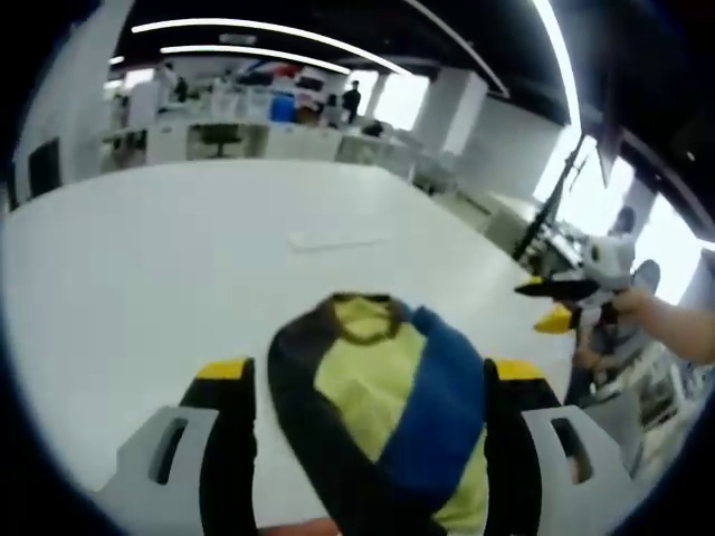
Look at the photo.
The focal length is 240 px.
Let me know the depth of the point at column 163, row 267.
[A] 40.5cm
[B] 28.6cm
B
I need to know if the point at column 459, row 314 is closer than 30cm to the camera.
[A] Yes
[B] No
B
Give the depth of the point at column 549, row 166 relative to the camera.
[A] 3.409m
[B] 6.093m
A
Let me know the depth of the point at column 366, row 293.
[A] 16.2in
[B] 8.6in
A
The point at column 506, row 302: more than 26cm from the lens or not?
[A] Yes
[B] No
A
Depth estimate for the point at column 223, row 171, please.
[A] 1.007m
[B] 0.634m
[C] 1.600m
B
